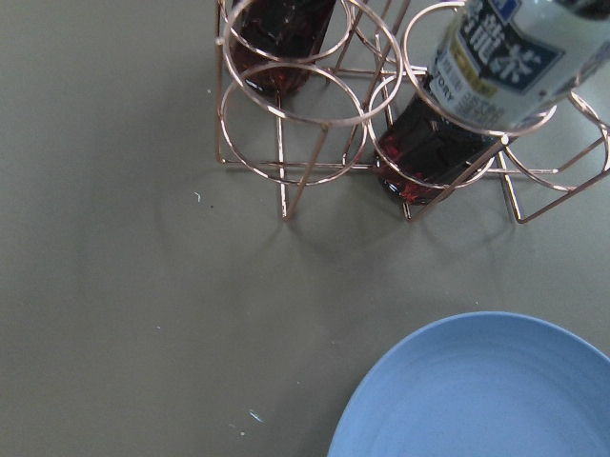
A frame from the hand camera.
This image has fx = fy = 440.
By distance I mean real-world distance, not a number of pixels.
Estimate the distance that separates the spot at 555,24 and the spot at 1,194.
about 30.2 centimeters
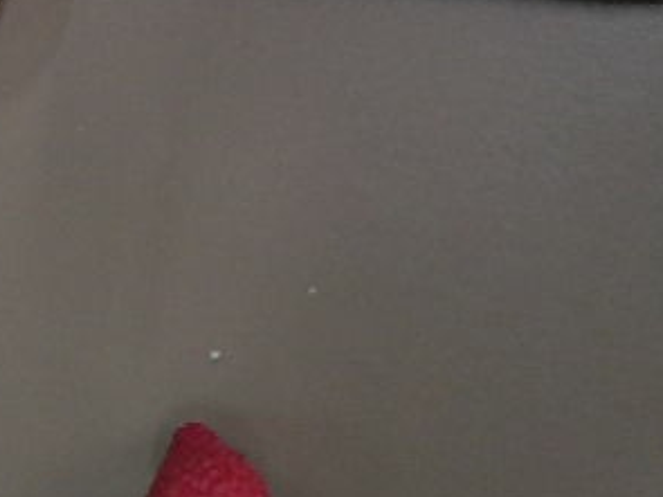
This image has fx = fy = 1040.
Estimate the distance that separates the spot at 416,192 and the spot at 502,230.
about 2.5 centimeters
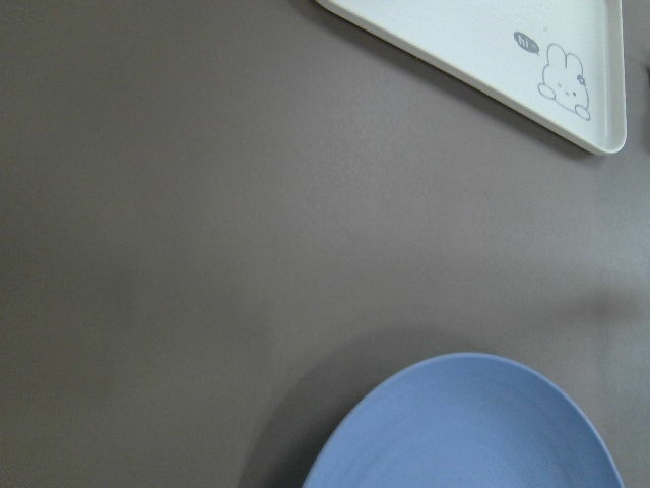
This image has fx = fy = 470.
Estimate the distance that separates the spot at 348,395 and the spot at 33,212.
about 17.8 centimeters
